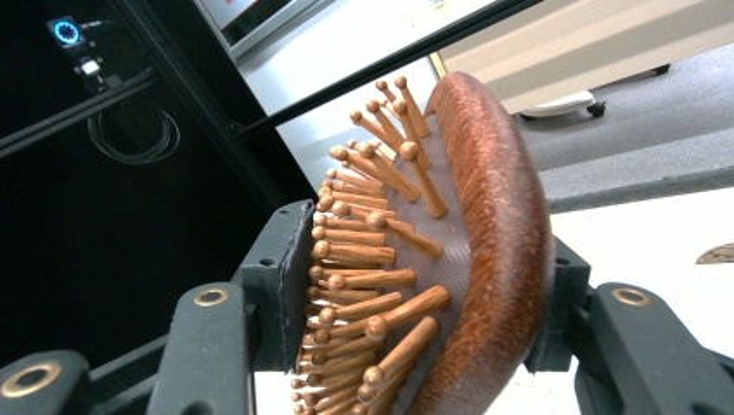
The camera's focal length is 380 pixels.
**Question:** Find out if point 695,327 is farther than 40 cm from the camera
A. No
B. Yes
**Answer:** A

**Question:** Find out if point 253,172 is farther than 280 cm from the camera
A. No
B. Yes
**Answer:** A

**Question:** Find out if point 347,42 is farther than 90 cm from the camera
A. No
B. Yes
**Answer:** B

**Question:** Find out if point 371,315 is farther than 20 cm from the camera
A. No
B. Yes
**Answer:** A

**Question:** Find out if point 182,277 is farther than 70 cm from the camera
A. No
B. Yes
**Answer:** B

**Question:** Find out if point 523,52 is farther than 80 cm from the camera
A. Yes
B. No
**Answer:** A

